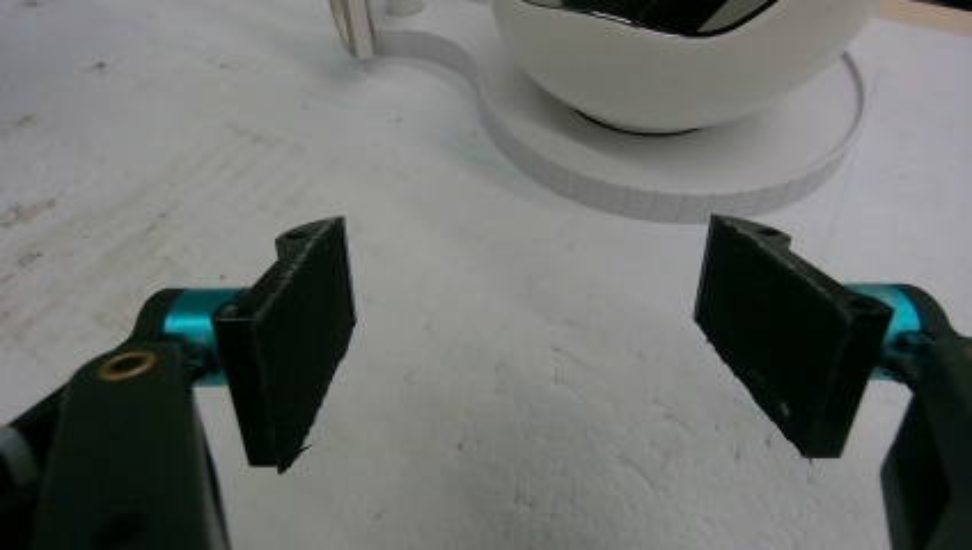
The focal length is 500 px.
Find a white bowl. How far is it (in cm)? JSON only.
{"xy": [652, 81], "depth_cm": 15.1}
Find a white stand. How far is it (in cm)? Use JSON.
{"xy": [737, 168], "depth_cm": 18.4}
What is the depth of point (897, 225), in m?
0.181
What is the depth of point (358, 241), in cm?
19.0
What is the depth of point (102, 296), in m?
0.182
